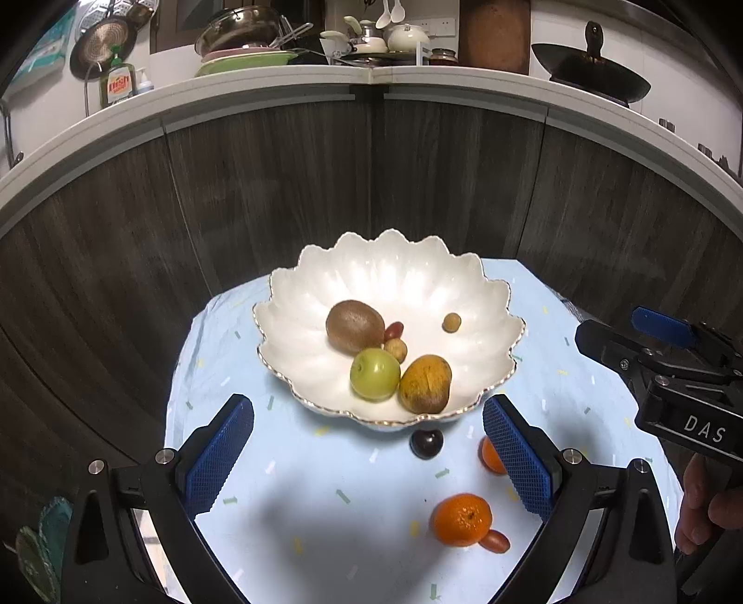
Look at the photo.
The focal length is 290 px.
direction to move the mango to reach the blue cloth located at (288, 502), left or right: left
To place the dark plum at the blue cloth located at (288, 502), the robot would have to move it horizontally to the left in the image.
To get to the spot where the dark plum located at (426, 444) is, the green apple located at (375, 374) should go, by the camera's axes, 4.4 cm right, 5.9 cm down and 2.4 cm back.
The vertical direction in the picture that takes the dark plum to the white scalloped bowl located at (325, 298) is up.
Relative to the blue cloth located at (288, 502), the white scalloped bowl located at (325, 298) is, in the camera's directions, 1.3 cm right, 18.3 cm up and 16.6 cm forward.
